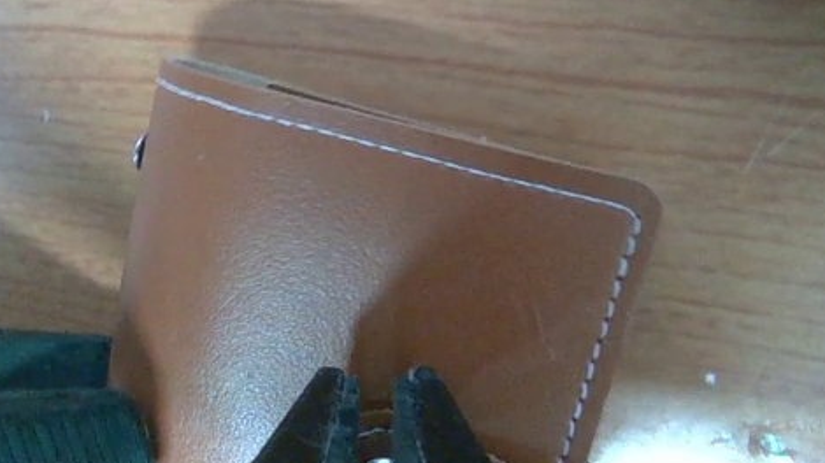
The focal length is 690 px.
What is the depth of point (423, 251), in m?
0.11
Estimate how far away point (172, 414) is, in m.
0.12
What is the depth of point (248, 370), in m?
0.11
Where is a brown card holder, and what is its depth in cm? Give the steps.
Pixel: (313, 232)
Edge pixels: (124, 320), (606, 393)
Size in the image = √((606 − 124)² + (393 − 320)²) = 487 px
Physical size ≈ 8.3 cm
Depth = focal length × physical size / size in the image = 690 × 8.3 / 487 = 11.8 cm
